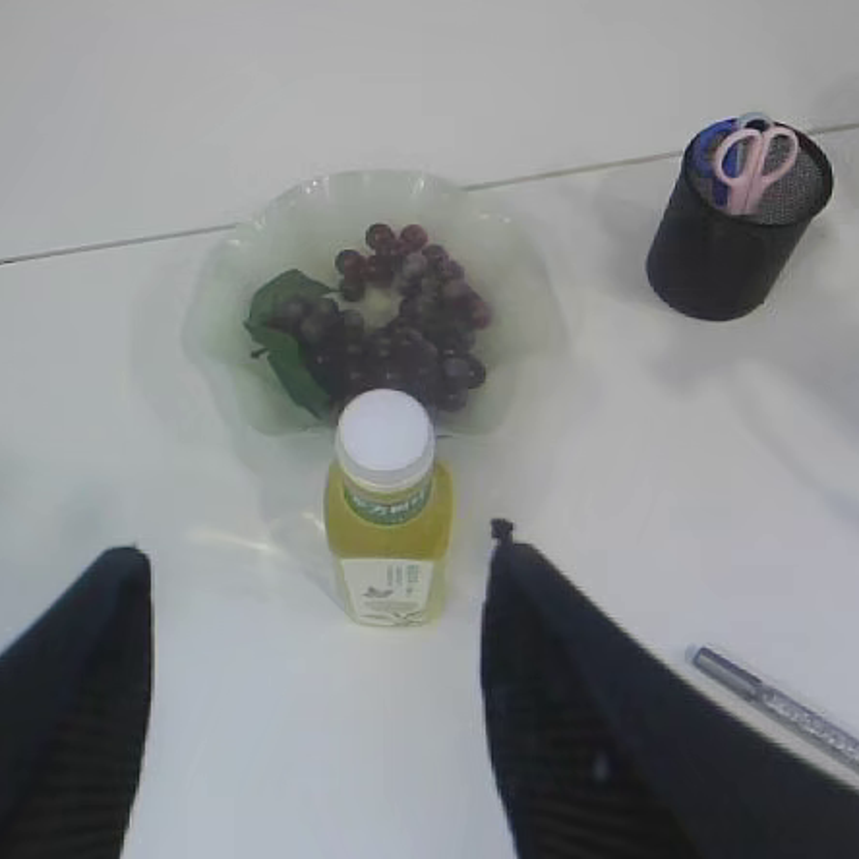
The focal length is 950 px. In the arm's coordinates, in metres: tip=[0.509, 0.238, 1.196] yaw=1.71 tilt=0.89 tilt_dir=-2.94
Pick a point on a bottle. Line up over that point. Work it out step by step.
Bottle: pixel (389, 492)
Where the gripper would land: (367, 847)
Offset right in the image ≈ 0.016 m
Offset up in the image ≈ 0.119 m
Image right, in the arm's axes = (cos(yaw), sin(yaw)) = (cos(1.71), sin(1.71)) = (-0.139, 0.990)
Image up, in the arm's axes = (-sin(yaw), cos(yaw)) = (-0.990, -0.139)
Move = offset right × image right + offset up × image up = 0.016 × (-0.139, 0.990) + 0.119 × (-0.990, -0.139) = (-0.120, -0.001) m
Target = tip + move = (0.509, 0.238) + (-0.120, -0.001) = (0.389, 0.237) m
Length of the move = √((-0.120)² + (-0.001)²) = 0.120 m
Lined up before moving (within 0.02 m)? 0.120 ≥ 0.02, so no
